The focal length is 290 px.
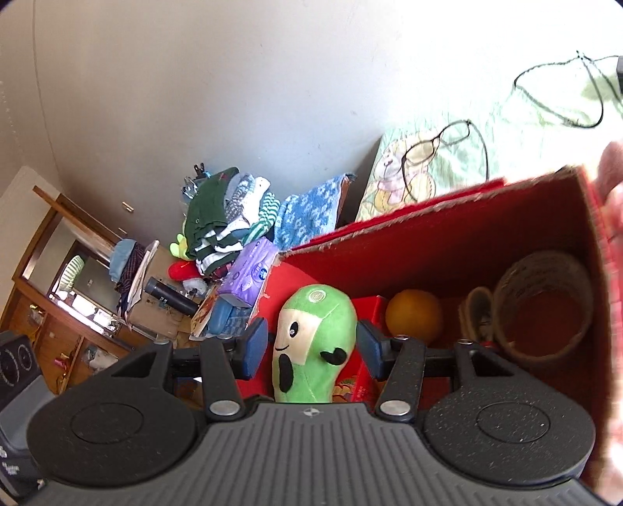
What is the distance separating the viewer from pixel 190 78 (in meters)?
0.611

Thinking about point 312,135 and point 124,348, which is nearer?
point 312,135

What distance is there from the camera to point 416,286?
26.5 cm

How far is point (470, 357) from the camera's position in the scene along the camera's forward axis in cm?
7.5

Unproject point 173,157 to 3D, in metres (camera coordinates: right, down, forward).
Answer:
(-0.514, -0.351, 0.938)

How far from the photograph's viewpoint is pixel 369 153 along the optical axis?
67.7 cm

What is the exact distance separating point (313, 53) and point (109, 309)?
3938mm

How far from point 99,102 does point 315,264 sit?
1089 mm

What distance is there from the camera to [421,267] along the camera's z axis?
0.238 metres

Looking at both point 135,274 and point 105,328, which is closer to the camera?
point 135,274

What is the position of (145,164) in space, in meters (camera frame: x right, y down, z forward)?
(-0.710, -0.372, 1.032)

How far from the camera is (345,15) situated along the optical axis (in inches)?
15.61

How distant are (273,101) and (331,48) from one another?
8.35 inches

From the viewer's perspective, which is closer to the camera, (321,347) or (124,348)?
(321,347)

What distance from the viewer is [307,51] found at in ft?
1.603

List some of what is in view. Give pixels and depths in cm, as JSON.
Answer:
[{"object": "green plush toy", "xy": [312, 343], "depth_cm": 23.3}, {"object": "tape roll", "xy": [545, 308], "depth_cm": 18.5}, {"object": "gourd", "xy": [415, 317], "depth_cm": 23.6}, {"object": "red box", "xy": [448, 234], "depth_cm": 19.3}]

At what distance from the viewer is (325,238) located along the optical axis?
0.265 meters

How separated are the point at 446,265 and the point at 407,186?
242 millimetres
